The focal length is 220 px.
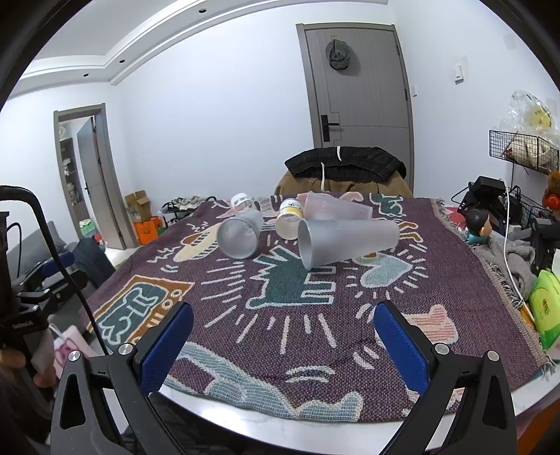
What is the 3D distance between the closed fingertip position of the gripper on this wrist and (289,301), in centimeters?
18.4

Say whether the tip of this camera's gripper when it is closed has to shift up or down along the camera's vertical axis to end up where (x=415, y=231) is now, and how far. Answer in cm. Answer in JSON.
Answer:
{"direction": "up", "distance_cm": 5.8}

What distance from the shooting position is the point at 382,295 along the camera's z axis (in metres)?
0.283

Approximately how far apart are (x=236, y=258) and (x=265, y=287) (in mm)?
122

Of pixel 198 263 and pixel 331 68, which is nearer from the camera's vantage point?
pixel 198 263

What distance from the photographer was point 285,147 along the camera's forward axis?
1.780 metres

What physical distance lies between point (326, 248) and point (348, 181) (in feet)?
1.874

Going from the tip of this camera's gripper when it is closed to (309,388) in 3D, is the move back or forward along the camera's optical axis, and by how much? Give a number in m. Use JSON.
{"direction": "forward", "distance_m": 0.052}

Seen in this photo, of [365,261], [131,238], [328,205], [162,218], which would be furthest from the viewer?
[131,238]

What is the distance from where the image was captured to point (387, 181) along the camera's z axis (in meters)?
0.684

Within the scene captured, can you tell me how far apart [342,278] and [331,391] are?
193mm

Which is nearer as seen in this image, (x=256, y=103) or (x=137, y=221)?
(x=256, y=103)

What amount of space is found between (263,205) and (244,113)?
1473 millimetres

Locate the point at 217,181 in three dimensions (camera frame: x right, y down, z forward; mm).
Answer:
(-665, -602, 2059)

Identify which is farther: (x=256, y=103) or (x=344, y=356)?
(x=256, y=103)

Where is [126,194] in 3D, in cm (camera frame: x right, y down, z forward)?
(-210.4, -62.1, 229.2)

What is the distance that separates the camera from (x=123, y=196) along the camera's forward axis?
7.389ft

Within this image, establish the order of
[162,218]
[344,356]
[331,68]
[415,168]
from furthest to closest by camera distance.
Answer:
[162,218] → [415,168] → [331,68] → [344,356]

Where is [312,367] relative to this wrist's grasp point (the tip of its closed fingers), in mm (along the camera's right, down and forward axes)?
(30, 101, 75)

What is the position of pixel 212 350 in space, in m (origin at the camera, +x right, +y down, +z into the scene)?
(-0.089, 0.138, 0.237)

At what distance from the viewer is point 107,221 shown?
2.379 metres

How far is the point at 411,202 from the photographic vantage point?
55.3 centimetres

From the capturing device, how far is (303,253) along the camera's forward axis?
39.4cm

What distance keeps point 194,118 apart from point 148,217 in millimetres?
1395

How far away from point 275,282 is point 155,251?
1.139ft

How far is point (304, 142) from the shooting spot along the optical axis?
5.657 ft

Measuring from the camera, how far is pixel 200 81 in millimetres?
1566
